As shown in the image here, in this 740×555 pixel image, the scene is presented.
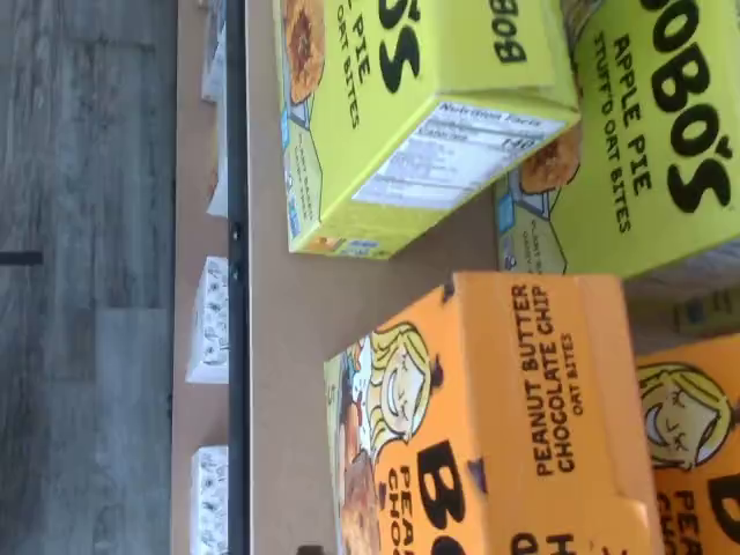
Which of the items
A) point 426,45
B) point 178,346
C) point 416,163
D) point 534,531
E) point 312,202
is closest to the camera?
point 534,531

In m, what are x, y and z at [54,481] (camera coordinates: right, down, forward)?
(-0.417, 0.245, 0.900)

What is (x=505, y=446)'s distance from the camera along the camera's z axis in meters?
0.165

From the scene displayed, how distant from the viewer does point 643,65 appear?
25.9 cm

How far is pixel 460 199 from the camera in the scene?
0.259 metres

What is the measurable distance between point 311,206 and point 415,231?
0.147ft

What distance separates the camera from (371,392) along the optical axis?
0.773 feet

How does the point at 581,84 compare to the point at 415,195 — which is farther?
the point at 581,84

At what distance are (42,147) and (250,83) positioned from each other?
0.798 meters

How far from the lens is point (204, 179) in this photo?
98.9cm

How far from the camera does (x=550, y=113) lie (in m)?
0.199

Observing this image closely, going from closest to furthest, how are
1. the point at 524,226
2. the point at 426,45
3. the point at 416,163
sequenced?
the point at 426,45 < the point at 416,163 < the point at 524,226

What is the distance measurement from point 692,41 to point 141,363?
34.39 inches

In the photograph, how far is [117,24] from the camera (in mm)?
1091

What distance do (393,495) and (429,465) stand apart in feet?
0.097

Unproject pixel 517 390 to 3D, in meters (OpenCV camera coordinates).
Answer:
(0.033, 0.024, 0.169)

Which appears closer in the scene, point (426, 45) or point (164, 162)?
point (426, 45)

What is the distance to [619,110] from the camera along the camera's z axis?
271 millimetres

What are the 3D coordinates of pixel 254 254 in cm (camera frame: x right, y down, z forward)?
(-5.6, -1.6, 31.3)

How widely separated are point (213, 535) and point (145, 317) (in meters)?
0.386

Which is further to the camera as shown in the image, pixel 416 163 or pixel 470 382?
pixel 416 163

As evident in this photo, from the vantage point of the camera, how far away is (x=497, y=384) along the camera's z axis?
0.168 meters

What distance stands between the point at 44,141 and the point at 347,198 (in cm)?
90.8
